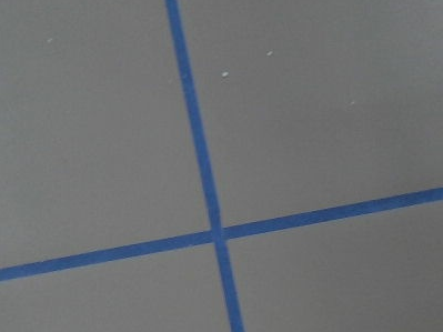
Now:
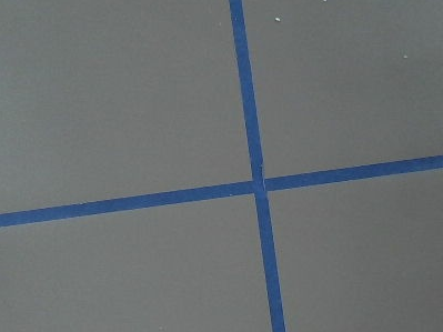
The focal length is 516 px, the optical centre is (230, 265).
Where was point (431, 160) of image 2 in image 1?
[385, 201]
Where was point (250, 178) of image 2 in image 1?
[208, 228]
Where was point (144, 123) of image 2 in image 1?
[102, 179]
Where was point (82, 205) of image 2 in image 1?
[44, 263]
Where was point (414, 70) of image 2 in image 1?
[363, 114]
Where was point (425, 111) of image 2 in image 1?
[376, 153]
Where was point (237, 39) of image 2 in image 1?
[189, 93]
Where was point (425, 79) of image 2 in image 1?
[374, 122]
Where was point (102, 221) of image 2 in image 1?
[64, 278]
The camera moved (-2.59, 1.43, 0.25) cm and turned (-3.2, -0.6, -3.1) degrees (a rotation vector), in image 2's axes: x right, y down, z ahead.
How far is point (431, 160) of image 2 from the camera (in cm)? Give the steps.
In image 1: (385, 201)
Lens distortion: small
Without the rotation = (385, 201) rotated by (3.2, 0.6, 3.1) degrees = (396, 180)
Shift in x = 396 - 431 = -35 px
Pixels from centre = 396 - 230 = 166 px
Depth = (focal length · move right - pixels from centre · move ahead) / shift = (516 · (-2.59) - 166 · 0.25) / (-35) = (-1336.44 - 41.5) / (-35) = -1377.94 / (-35) = 39.4 cm
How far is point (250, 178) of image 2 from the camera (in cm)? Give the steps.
In image 1: (208, 228)
Lens distortion: small
Without the rotation = (208, 228) rotated by (3.2, 0.6, 3.1) degrees = (216, 198)
Shift in x = 216 - 250 = -34 px
Pixels from centre = 216 - 230 = -14 px
Depth = (focal length · move right - pixels from centre · move ahead) / shift = (516 · (-2.59) - (-14) · 0.25) / (-34) = (-1336.44 - (-3.5)) / (-34) = -1332.94 / (-34) = 39.2 cm
